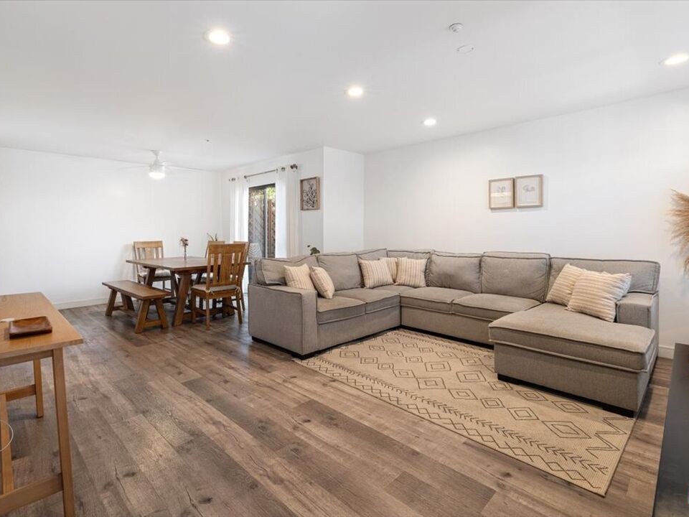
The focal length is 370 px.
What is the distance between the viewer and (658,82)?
3284 mm

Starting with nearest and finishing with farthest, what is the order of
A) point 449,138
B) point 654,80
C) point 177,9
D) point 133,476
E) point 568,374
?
1. point 133,476
2. point 177,9
3. point 568,374
4. point 654,80
5. point 449,138

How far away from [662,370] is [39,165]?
7929 mm

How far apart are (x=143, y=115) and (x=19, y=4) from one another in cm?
192

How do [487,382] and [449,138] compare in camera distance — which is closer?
[487,382]

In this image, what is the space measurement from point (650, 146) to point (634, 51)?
4.23 ft

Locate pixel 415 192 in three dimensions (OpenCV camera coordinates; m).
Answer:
(1.01, -0.94, 5.30)

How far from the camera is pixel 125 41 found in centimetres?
236

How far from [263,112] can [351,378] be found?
280 centimetres

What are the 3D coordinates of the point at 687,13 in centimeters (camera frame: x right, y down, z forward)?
(198, -143, 224)

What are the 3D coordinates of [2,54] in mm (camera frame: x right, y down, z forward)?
(-2433, -1445, 2464)

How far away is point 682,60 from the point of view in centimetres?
286

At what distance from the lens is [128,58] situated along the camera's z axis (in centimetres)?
258

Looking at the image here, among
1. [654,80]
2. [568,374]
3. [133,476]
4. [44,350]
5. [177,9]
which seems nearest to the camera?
[44,350]

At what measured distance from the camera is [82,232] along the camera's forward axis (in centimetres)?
571

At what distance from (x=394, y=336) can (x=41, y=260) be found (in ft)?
17.7

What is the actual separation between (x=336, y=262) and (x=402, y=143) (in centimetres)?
207

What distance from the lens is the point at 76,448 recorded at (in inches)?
75.5

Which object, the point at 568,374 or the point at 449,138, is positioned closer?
the point at 568,374

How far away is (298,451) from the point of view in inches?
76.6

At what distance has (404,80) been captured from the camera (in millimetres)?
3084

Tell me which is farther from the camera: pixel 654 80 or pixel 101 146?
pixel 101 146

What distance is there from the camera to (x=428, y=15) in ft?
7.13
